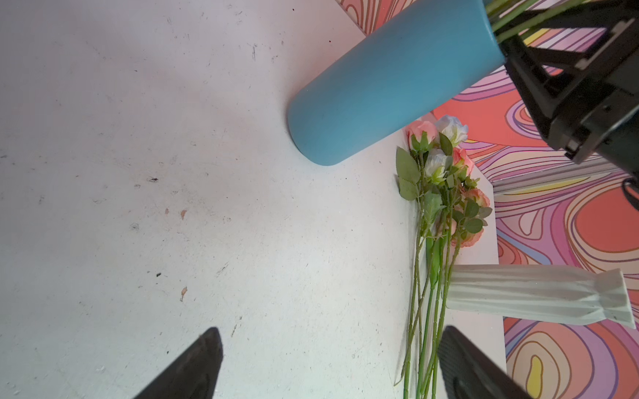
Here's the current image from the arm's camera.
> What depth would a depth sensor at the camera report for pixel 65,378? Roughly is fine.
About 17 centimeters.
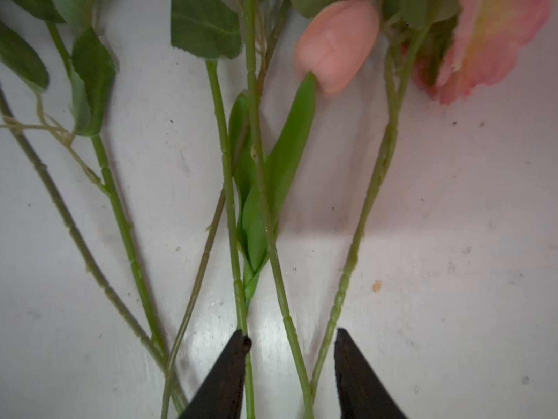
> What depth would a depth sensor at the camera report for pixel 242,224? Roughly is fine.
About 14 centimeters.
